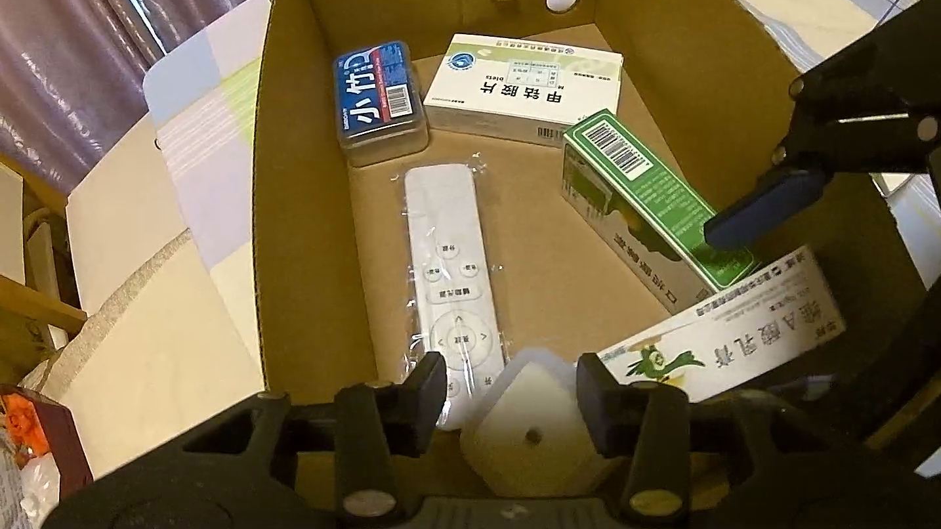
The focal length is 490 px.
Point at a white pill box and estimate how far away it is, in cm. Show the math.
Location: (522, 88)
Endpoints: (434, 77), (617, 103)
Apparent size = sqrt((617 - 434)**2 + (103 - 77)**2) = 185 px
Actual size ~ 11.7 cm
Distance from the camera = focal length * actual size / apparent size = 490 * 11.7 / 185 = 31.0 cm
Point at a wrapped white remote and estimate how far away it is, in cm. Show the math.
Location: (453, 285)
Endpoints: (413, 301), (491, 288)
Apparent size = sqrt((491 - 413)**2 + (301 - 288)**2) = 79 px
Actual size ~ 4.1 cm
Distance from the camera = focal length * actual size / apparent size = 490 * 4.1 / 79 = 25.4 cm
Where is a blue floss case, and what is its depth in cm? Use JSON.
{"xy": [375, 95], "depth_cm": 28.8}
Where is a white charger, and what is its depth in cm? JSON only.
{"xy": [529, 433], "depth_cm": 18.9}
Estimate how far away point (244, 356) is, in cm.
51.2
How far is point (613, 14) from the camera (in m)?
0.32
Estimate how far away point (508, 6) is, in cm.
31.9
